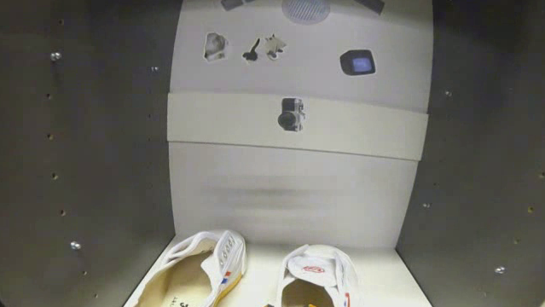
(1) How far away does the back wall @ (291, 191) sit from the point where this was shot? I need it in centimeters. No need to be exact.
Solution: Roughly 35 centimetres
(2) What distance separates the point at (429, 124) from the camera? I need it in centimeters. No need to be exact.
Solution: Roughly 32 centimetres
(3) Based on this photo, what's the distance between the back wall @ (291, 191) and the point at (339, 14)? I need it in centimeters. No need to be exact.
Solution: Roughly 28 centimetres
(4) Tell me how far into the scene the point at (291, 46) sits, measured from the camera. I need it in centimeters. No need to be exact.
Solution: Roughly 33 centimetres
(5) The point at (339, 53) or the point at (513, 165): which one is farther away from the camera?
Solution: The point at (339, 53)
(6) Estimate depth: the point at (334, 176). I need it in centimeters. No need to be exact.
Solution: Roughly 35 centimetres
